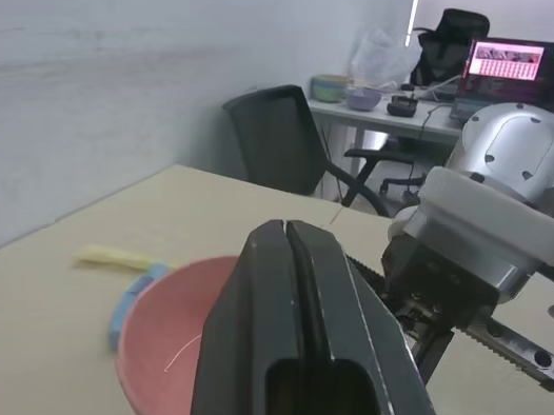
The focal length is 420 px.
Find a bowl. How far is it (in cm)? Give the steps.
Position in the image: (360, 97)
Endpoints: (346, 98), (379, 100)
Span in pixels = sqrt((379 - 346)**2 + (100 - 98)**2) = 33 px
Real span ~ 9.7 cm
Distance from the camera = focal length * real span / span in pixels = 420 * 9.7 / 33 = 123.5 cm
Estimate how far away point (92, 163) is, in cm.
69.2
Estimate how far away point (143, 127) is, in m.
0.78
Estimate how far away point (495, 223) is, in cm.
16.1
